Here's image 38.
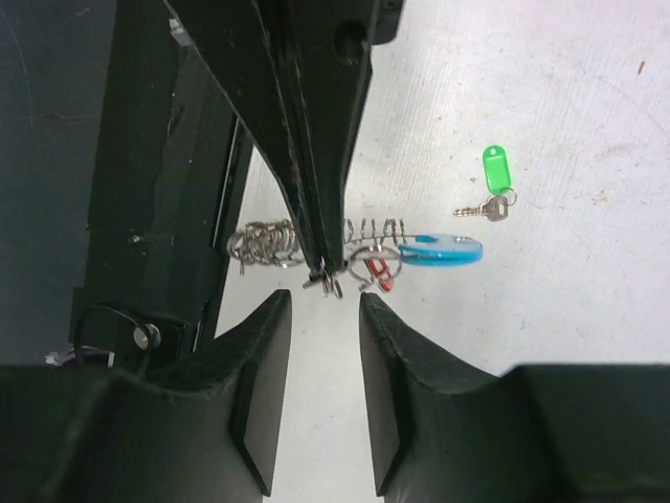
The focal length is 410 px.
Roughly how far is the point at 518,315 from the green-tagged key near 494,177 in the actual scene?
14.6 cm
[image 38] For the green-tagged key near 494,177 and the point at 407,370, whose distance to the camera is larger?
the green-tagged key near 494,177
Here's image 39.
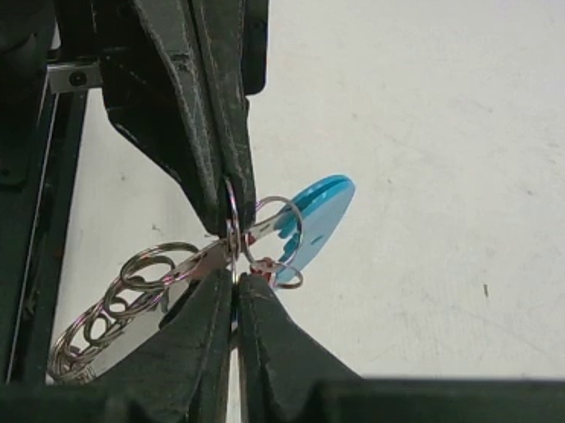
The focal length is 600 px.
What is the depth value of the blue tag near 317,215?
20.2 cm
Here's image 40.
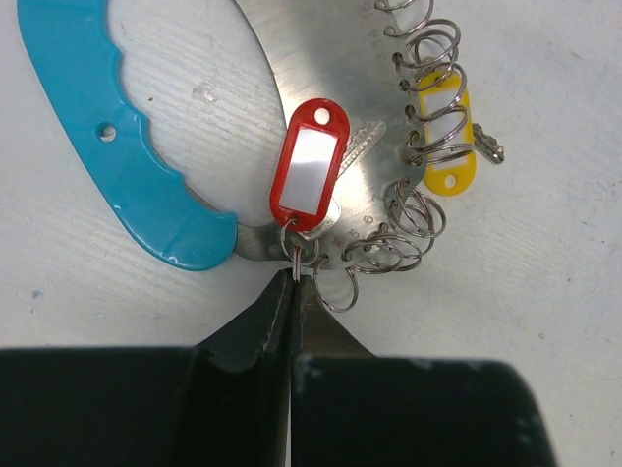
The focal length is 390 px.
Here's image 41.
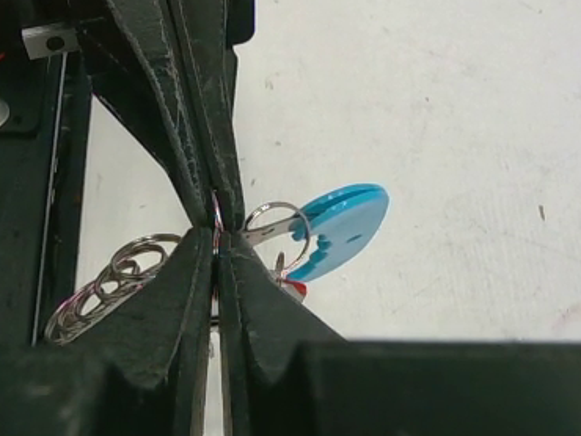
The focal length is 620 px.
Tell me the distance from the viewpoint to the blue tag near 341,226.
21.0 cm
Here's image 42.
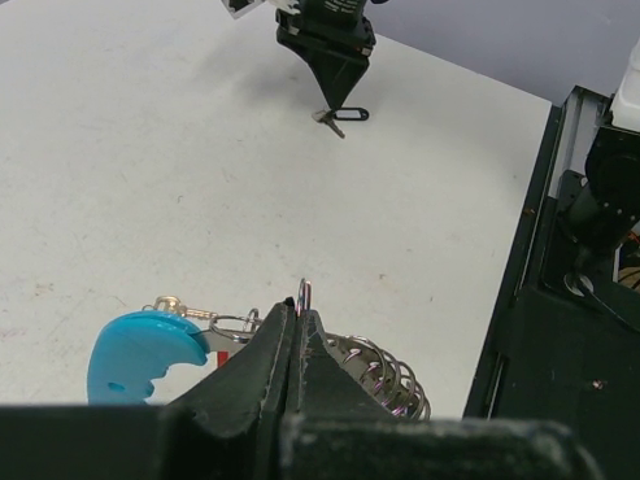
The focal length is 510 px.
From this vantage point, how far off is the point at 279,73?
66.2 cm
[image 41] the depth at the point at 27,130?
42.8 cm
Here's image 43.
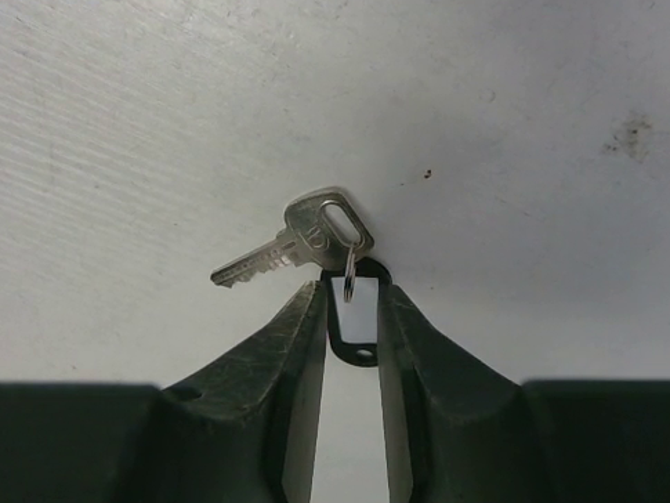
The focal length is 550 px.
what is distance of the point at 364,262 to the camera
16.0 cm
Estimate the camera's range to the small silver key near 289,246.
16.1 cm
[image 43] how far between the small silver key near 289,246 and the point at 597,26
9.8 cm
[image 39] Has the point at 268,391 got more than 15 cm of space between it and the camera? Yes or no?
no
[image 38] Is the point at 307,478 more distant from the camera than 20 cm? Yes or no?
yes
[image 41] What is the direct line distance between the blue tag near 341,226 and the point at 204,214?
6.6 cm
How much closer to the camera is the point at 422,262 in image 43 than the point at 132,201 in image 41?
27.4 cm
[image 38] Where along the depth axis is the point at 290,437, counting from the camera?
46.4 cm
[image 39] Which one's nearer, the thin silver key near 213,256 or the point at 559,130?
the thin silver key near 213,256
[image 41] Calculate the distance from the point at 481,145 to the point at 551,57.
12.3 cm
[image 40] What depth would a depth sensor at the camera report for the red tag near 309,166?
14.1 cm
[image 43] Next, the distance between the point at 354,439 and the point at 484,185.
13.1 cm
